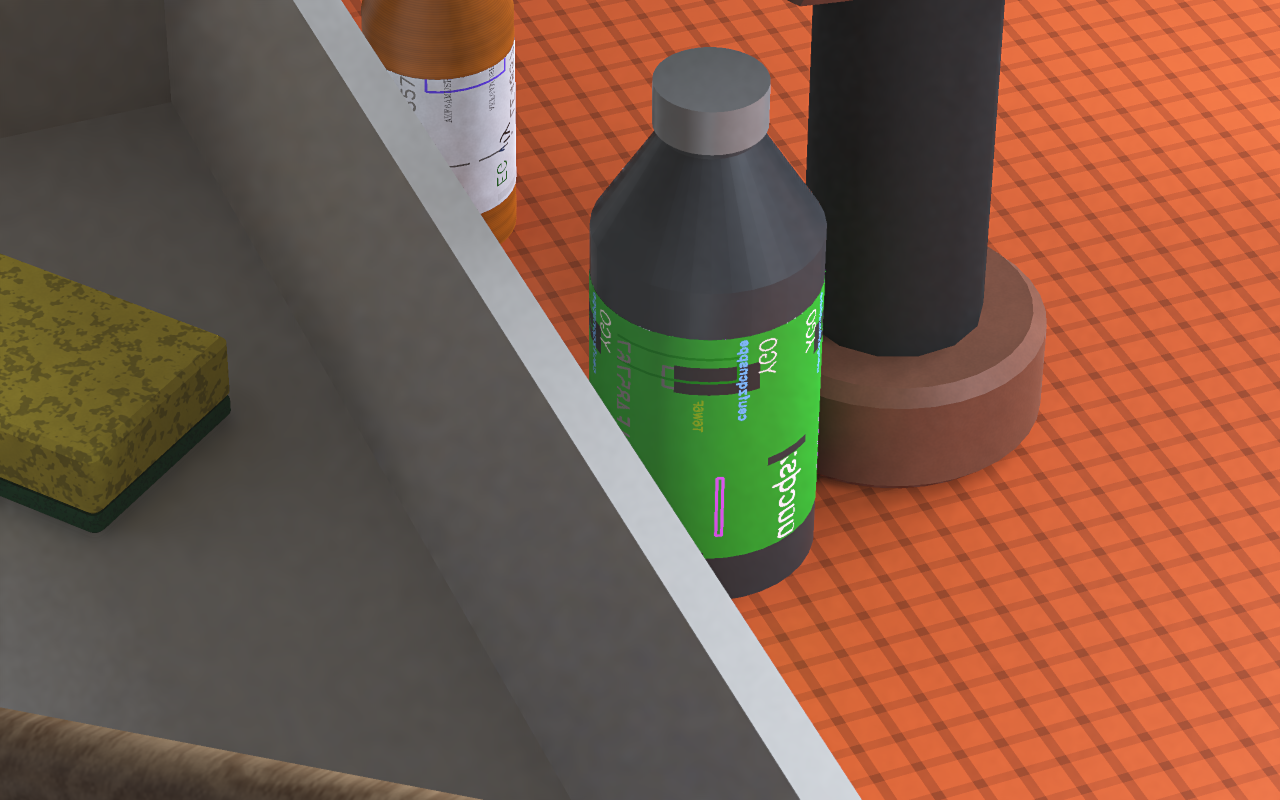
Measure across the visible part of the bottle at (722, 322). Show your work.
True size ≈ 6.1 cm
Endpoints: (589, 318), (822, 326)
Apparent size = √((822 − 589)² + (326 − 318)²) = 233 px
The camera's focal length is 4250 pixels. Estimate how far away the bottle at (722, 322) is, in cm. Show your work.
Distance from the camera = focal length × true size ÷ apparent size = 4250 × 6.1 ÷ 233 = 111.3 cm
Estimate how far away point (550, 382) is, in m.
1.020
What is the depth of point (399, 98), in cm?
111.7
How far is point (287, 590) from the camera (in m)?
1.139
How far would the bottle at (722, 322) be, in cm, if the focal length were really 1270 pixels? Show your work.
Distance from the camera = focal length × true size ÷ apparent size = 1270 × 6.1 ÷ 233 = 33.2 cm
